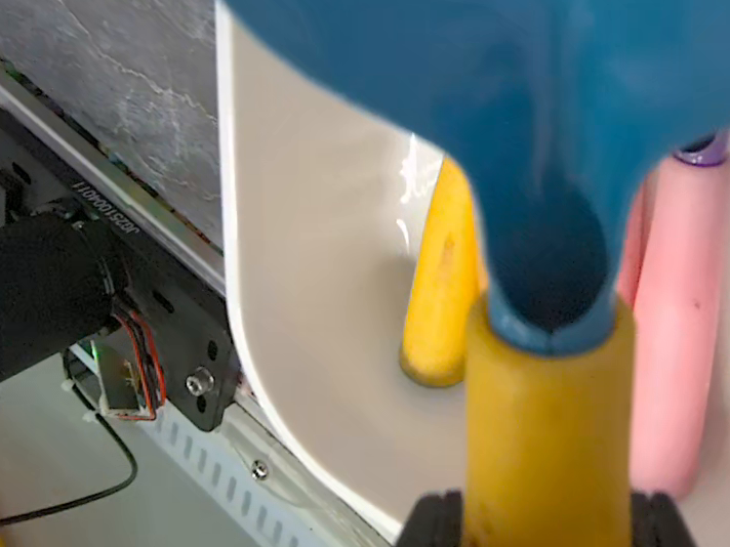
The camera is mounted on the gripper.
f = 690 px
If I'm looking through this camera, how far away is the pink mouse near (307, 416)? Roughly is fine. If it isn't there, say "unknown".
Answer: unknown
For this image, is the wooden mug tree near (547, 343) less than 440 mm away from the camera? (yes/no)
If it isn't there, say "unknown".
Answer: unknown
